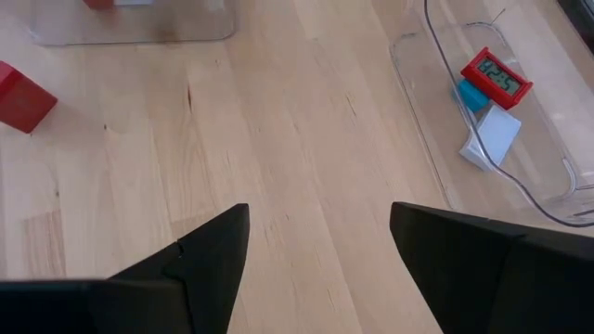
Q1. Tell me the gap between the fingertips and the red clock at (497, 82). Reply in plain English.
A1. The red clock at (497, 82) is located 30.1 cm from the end effector's fingertips.

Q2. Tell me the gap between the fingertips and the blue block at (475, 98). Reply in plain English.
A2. The blue block at (475, 98) is located 29.5 cm from the end effector's fingertips.

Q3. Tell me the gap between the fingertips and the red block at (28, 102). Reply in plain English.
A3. The red block at (28, 102) is located 32.8 cm from the end effector's fingertips.

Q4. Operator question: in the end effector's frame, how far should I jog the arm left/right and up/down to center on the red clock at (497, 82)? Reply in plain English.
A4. In the end effector's frame, pointing the fingers straight at the red clock at (497, 82) calls for a shift of 19.8 cm to the right and 2.9 cm up.

